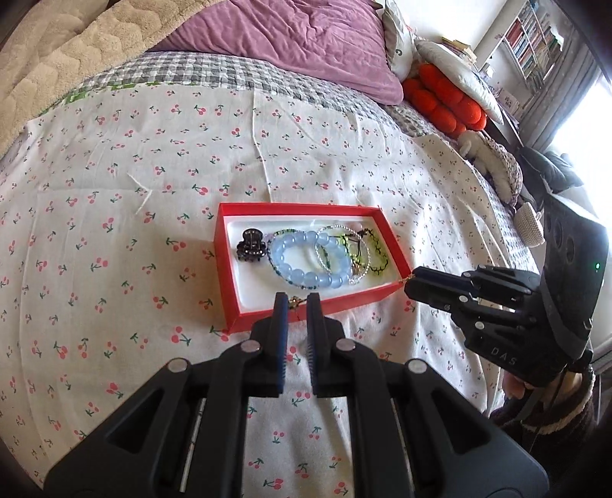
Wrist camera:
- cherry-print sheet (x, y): (115,184)
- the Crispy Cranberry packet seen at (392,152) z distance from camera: Not found.
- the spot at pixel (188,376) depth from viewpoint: 6.2 cm.
